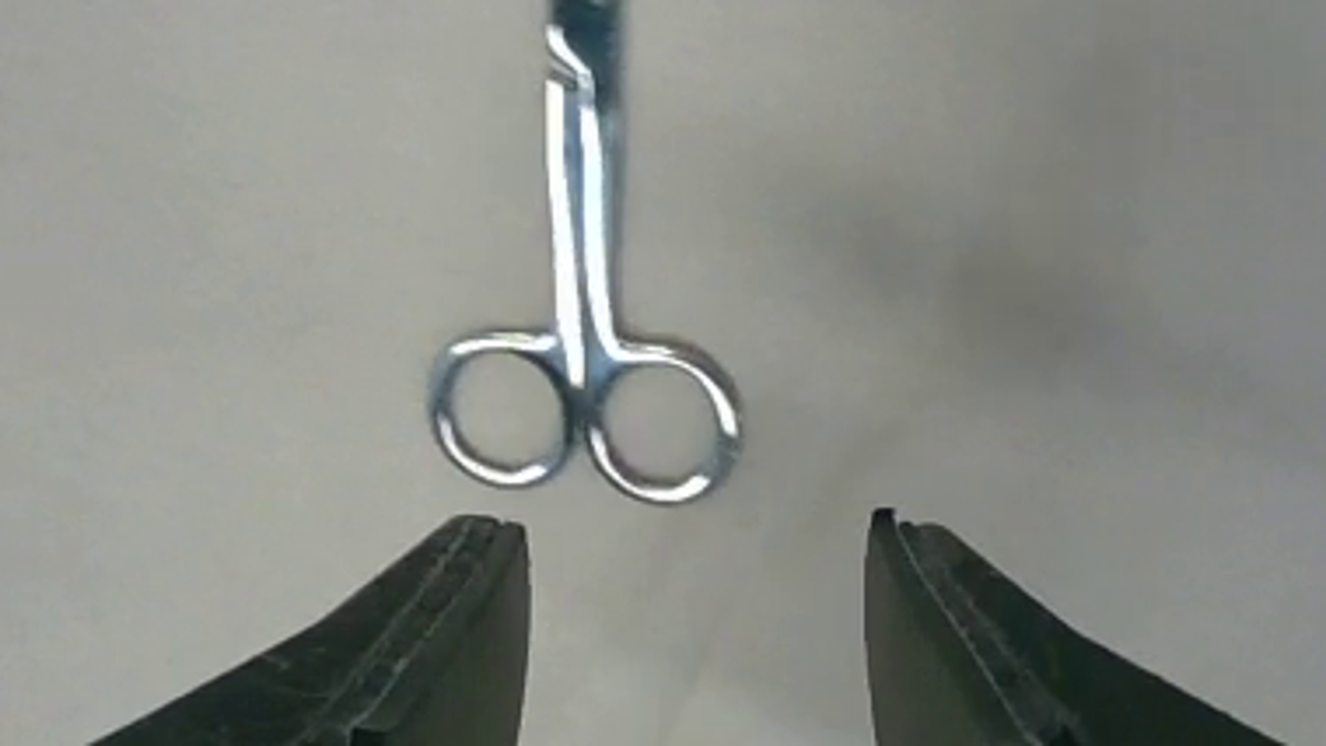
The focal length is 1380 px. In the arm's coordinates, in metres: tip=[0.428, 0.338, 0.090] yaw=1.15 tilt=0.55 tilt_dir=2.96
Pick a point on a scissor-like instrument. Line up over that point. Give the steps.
Scissor-like instrument: at (582, 351)
Spot straight below the gripper: (743, 317)
Offset right in the image ≈ -0.026 m
Offset up in the image ≈ -0.007 m
Image right, in the arm's axes = (cos(yaw), sin(yaw)) = (cos(1.15), sin(1.15)) = (0.408, 0.913)
Image up, in the arm's axes = (-sin(yaw), cos(yaw)) = (-0.913, 0.408)
Move = offset right × image right + offset up × image up = -0.026 × (0.408, 0.913) + (-0.007) × (-0.913, 0.408) = (-0.004, -0.027) m
Target = tip + move = (0.428, 0.338) + (-0.004, -0.027) = (0.424, 0.311) m
Distance to move = √((-0.004)² + (-0.027)²) = 0.027 m
Lined up already (within 0.02 m)? 0.027 ≥ 0.02, so no
